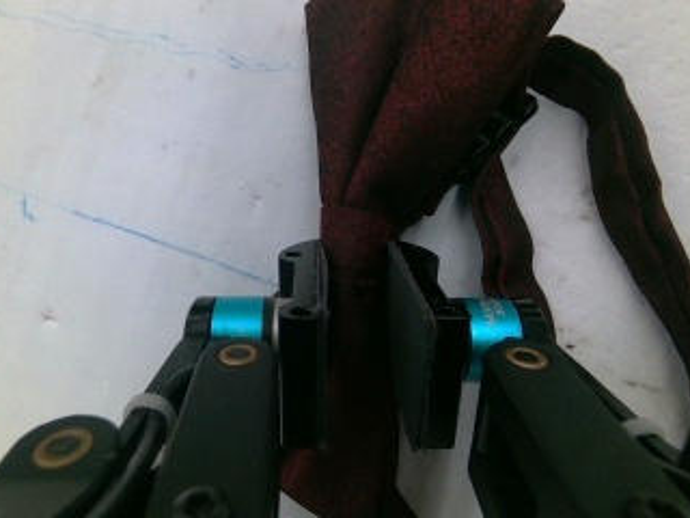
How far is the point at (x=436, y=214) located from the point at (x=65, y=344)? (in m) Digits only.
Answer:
0.111
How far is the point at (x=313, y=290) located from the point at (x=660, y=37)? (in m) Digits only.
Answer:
0.095
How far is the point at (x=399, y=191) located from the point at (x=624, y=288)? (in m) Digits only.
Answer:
0.055
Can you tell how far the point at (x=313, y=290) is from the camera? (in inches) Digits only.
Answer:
3.2
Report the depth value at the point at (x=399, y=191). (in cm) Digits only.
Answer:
9.3
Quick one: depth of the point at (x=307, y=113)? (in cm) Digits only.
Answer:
12.0
